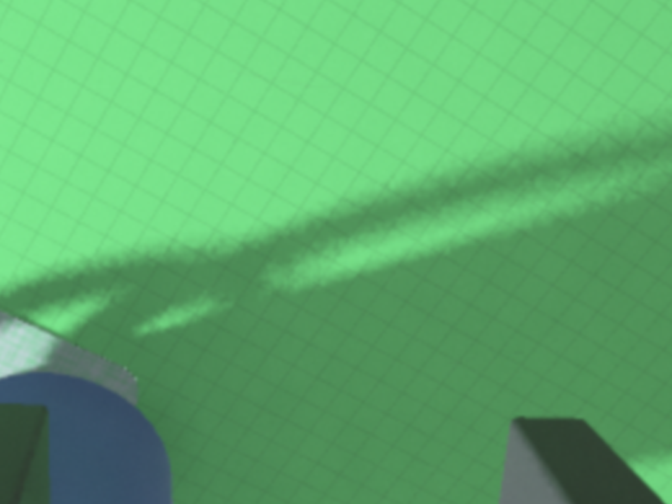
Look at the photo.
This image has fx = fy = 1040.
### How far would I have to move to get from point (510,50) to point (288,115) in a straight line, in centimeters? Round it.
6

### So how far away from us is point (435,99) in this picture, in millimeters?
279

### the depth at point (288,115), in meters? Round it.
0.27

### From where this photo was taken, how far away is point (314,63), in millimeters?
270

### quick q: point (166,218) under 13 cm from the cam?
no

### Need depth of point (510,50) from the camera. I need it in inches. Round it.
11

